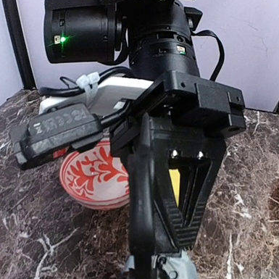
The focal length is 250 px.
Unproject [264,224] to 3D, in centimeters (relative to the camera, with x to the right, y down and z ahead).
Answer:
(16.3, 11.0, 28.4)

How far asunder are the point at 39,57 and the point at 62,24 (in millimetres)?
590

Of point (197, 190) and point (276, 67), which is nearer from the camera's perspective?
point (197, 190)

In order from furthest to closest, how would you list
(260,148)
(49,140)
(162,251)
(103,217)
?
1. (260,148)
2. (103,217)
3. (162,251)
4. (49,140)

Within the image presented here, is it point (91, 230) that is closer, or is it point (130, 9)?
point (130, 9)

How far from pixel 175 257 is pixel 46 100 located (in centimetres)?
13.0

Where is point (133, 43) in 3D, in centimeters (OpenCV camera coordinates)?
(-0.5, -7.9, 19.4)

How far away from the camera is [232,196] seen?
32.7 cm

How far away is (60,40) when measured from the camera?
0.181 meters

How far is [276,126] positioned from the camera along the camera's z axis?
449 millimetres

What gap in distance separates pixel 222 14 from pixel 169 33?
377 millimetres

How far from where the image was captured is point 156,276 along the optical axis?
8.0 cm

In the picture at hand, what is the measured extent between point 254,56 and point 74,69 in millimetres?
473

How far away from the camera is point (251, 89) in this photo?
0.549 m

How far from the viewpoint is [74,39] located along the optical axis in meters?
0.182

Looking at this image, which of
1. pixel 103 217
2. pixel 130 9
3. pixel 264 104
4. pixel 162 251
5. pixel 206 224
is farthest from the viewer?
pixel 264 104

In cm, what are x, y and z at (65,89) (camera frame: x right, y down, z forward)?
(-4.1, -2.8, 13.4)

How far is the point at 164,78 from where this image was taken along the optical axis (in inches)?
5.39

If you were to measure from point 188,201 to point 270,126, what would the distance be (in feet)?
1.205

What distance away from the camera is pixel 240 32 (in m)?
0.481

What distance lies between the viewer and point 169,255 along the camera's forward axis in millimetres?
156

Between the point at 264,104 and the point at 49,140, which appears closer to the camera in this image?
the point at 49,140

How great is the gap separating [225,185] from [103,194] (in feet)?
0.575
